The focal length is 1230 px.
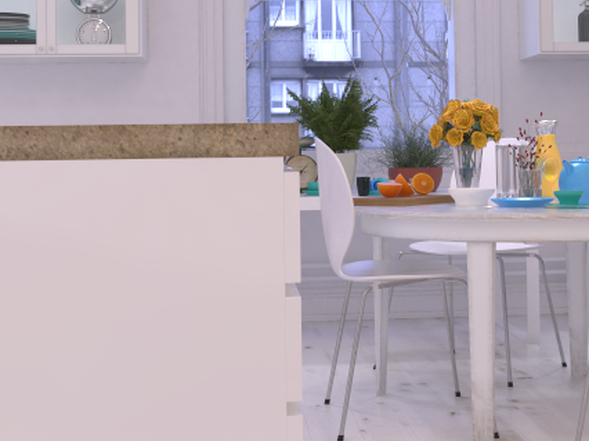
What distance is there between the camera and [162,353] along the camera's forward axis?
1628 mm

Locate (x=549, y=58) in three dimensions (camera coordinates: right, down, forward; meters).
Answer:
(1.24, -0.78, 5.84)

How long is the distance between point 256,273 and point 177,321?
12 centimetres

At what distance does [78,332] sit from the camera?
162 centimetres

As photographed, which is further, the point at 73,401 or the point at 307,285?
the point at 307,285

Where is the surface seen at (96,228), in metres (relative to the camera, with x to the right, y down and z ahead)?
(-0.26, 0.01, 1.62)

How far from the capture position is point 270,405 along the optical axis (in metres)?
1.64

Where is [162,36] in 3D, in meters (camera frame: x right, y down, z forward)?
(-0.63, -0.88, 5.83)

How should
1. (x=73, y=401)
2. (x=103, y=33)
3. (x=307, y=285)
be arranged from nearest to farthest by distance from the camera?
1. (x=73, y=401)
2. (x=103, y=33)
3. (x=307, y=285)

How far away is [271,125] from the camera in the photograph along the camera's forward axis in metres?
1.62

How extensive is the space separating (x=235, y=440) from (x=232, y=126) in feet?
1.34

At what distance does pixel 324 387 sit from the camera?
13.9 feet

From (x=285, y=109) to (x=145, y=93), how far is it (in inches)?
135

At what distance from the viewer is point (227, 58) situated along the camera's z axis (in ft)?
19.3

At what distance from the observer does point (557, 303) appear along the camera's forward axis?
235 inches

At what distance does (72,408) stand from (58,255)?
7.8 inches

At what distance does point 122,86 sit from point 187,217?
14.2 ft

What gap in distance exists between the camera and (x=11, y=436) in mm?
1626

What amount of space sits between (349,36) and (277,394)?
774 cm

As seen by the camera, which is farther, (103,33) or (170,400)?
(103,33)

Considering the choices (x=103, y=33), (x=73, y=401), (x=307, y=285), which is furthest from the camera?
(x=307, y=285)

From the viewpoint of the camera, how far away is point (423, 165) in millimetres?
5181
